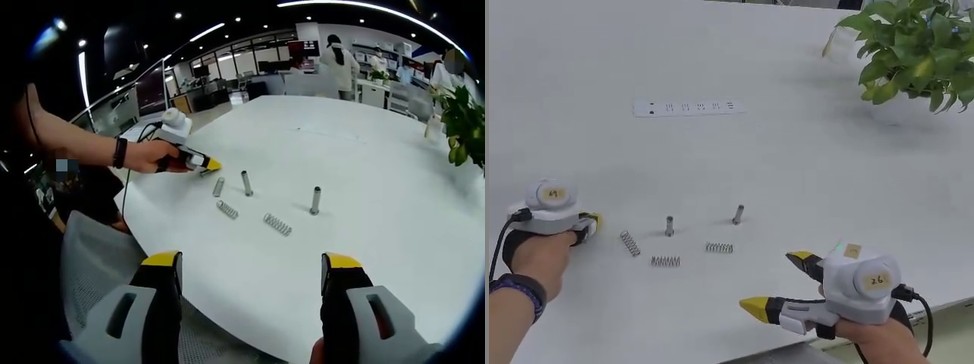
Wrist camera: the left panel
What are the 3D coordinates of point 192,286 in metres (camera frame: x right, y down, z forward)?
(-0.087, 0.159, 0.205)

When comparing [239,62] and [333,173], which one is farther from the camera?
[239,62]

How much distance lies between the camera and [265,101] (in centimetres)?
93.5

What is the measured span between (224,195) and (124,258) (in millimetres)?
270

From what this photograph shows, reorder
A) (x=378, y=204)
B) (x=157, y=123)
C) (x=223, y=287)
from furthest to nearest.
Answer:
(x=157, y=123)
(x=378, y=204)
(x=223, y=287)

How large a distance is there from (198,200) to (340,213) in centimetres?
29.8

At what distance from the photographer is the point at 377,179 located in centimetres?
28.7

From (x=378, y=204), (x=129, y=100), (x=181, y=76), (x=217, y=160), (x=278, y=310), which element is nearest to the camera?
(x=278, y=310)

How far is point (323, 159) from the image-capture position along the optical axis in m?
0.378

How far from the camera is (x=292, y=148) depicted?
439 mm

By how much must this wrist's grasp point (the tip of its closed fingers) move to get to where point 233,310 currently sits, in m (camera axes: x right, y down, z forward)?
(-0.024, 0.109, 0.047)

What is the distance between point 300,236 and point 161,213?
309 mm

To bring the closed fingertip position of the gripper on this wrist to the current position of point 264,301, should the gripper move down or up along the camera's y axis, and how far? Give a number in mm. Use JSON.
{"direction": "down", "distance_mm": 95}

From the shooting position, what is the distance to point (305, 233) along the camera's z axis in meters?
0.244

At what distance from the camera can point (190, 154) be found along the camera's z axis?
13.20 inches

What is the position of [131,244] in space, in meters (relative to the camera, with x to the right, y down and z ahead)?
(-0.282, 0.142, 0.292)

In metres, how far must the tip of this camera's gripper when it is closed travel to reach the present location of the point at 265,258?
0.114

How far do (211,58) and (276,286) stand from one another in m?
6.759

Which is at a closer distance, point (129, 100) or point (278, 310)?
point (278, 310)

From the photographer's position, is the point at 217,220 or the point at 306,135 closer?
the point at 217,220

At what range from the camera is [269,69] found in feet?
13.696

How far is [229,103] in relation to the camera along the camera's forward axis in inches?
183.48

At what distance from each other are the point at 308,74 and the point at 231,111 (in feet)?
2.473

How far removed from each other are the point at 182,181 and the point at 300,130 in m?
0.423

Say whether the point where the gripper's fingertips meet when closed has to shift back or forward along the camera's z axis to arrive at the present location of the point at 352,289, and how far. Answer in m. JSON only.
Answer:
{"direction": "back", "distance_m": 0.079}

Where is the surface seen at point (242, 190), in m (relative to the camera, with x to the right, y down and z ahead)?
(-0.014, 0.011, 0.350)

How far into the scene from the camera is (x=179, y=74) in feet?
15.265
